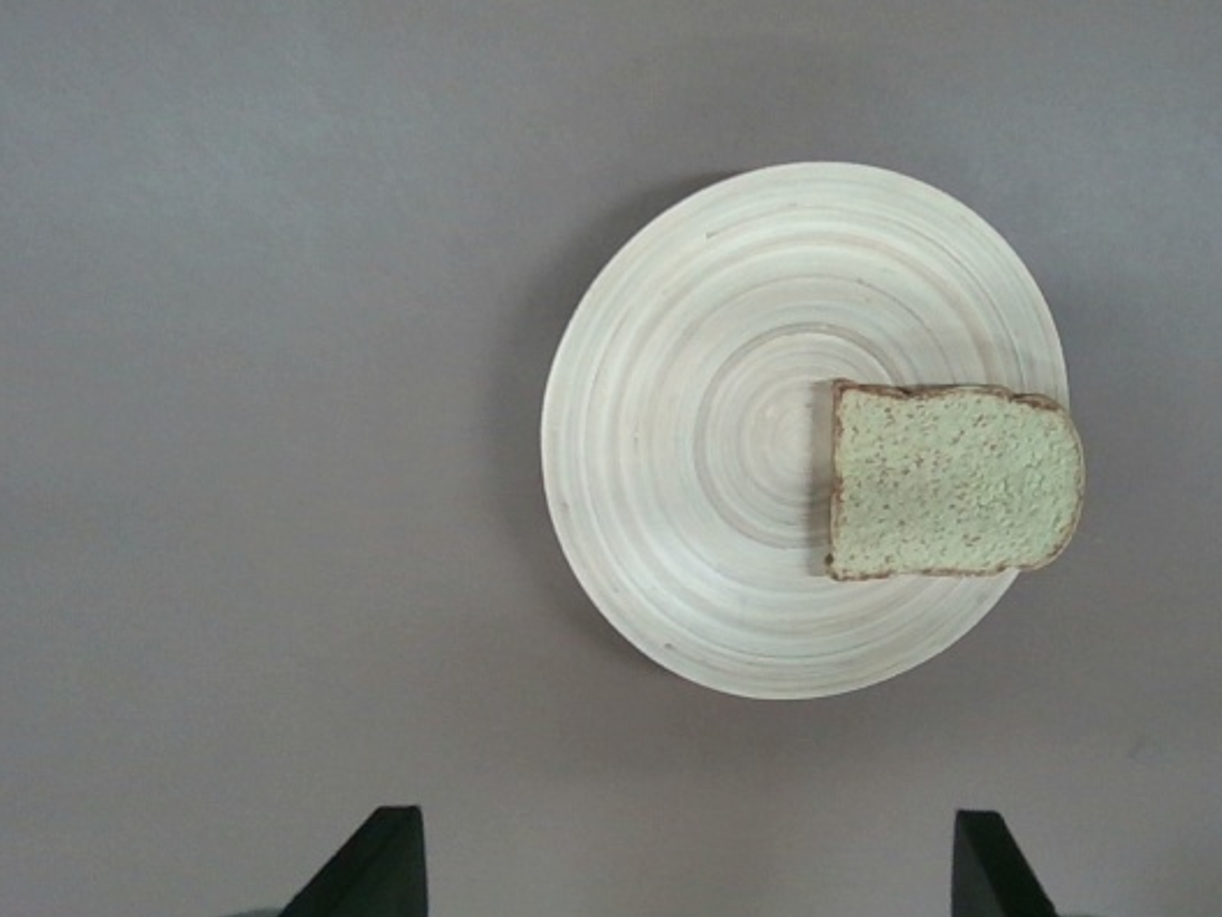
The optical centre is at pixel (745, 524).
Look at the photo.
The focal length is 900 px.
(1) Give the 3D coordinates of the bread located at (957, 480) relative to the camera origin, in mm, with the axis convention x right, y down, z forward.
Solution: (121, -25, 516)
